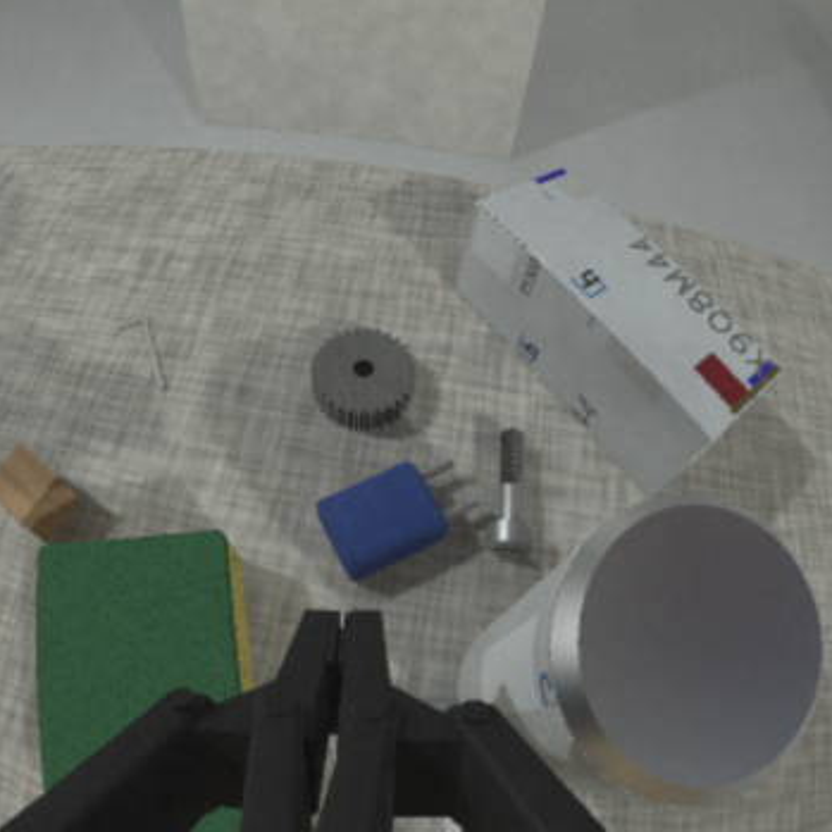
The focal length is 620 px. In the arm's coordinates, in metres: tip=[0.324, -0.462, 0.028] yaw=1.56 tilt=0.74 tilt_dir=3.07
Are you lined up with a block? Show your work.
Block: pixel (32, 494)
Going straight down, the gripper lands at: (350, 684)
Error right in the picture ~ -0.126 m
Error up in the picture ~ 0.057 m
Picture right, in the arm's axes = (cos(yaw), sin(yaw)) = (cos(1.56), sin(1.56)) = (0.011, 1.000)
Picture up, in the arm's axes = (-sin(yaw), cos(yaw)) = (-1.000, 0.011)
Move = error right * picture right + error up * picture up = -0.126 * (0.011, 1.000) + 0.057 * (-1.000, 0.011) = (-0.058, -0.125) m
Target = tip + move = (0.324, -0.462) + (-0.058, -0.125) = (0.266, -0.587) m
Length of the move = sqrt((-0.058)**2 + (-0.125)**2) = 0.138 m
Lined up (within 0.02 m)? 0.138 >= 0.02, so no
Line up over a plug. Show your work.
Plug: pixel (387, 518)
Going straight down, the gripper lands at: (350, 684)
Error right in the picture ~ 0.011 m
Error up in the picture ~ 0.058 m
Picture right, in the arm's axes = (cos(yaw), sin(yaw)) = (cos(1.56), sin(1.56)) = (0.011, 1.000)
Picture up, in the arm's axes = (-sin(yaw), cos(yaw)) = (-1.000, 0.011)
Move = error right * picture right + error up * picture up = 0.011 * (0.011, 1.000) + 0.058 * (-1.000, 0.011) = (-0.058, 0.012) m
Target = tip + move = (0.324, -0.462) + (-0.058, 0.012) = (0.266, -0.450) m
Length of the move = sqrt((-0.058)**2 + 0.012**2) = 0.059 m
Lined up already (within 0.02 m)? 0.059 >= 0.02, so no
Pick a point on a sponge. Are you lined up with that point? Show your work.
Sponge: pixel (134, 640)
Going straight down, the gripper lands at: (350, 684)
Error right in the picture ~ -0.071 m
Error up in the picture ~ 0.006 m
Picture right, in the arm's axes = (cos(yaw), sin(yaw)) = (cos(1.56), sin(1.56)) = (0.011, 1.000)
Picture up, in the arm's axes = (-sin(yaw), cos(yaw)) = (-1.000, 0.011)
Move = error right * picture right + error up * picture up = -0.071 * (0.011, 1.000) + 0.006 * (-1.000, 0.011) = (-0.007, -0.071) m
Target = tip + move = (0.324, -0.462) + (-0.007, -0.071) = (0.317, -0.533) m
Length of the move = sqrt((-0.007)**2 + (-0.071)**2) = 0.071 m
Lined up (within 0.02 m)? 0.071 >= 0.02, so no
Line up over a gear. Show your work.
Gear: pixel (363, 394)
Going straight down, the gripper lands at: (350, 684)
Error right in the picture ~ 0.002 m
Error up in the picture ~ 0.113 m
Picture right, in the arm's axes = (cos(yaw), sin(yaw)) = (cos(1.56), sin(1.56)) = (0.011, 1.000)
Picture up, in the arm's axes = (-sin(yaw), cos(yaw)) = (-1.000, 0.011)
Move = error right * picture right + error up * picture up = 0.002 * (0.011, 1.000) + 0.113 * (-1.000, 0.011) = (-0.113, 0.003) m
Target = tip + move = (0.324, -0.462) + (-0.113, 0.003) = (0.211, -0.459) m
Length of the move = sqrt((-0.113)**2 + 0.003**2) = 0.113 m
Lined up already (within 0.02 m)? 0.113 >= 0.02, so no
